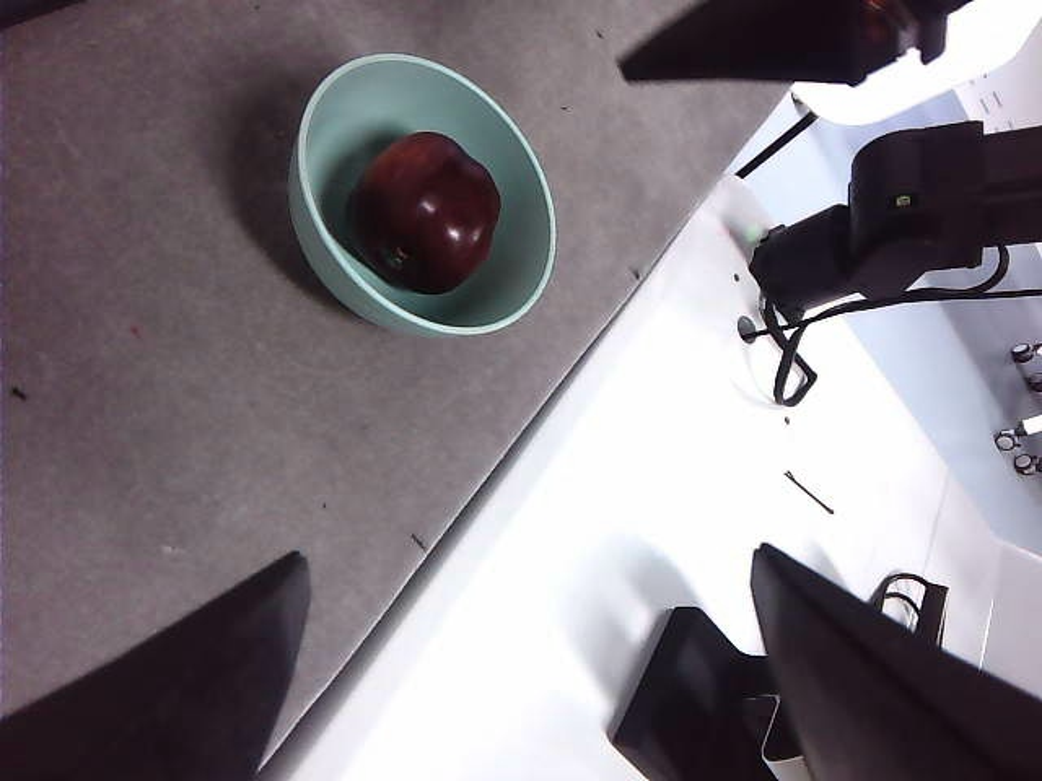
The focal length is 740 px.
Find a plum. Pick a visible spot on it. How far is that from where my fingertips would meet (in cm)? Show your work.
Where the fingertips would meet: at (539, 569), depth: about 12.3 cm
Plum: at (427, 213), depth: about 30.7 cm
Ahead = object depth - fingertip depth = 30.7 - 12.3 = 18.4 cm
Right of the fingertips: about -4.5 cm
Down from the fingertips: about -10.3 cm
Total distance = sqrt(ahead^2 + right^2 + down^2) = sqrt(18.4^2 + (-4.5)^2 + (-10.3)^2) = 21.6 cm
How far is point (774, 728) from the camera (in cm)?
37.2
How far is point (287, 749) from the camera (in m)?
0.276
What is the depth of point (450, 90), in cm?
32.9
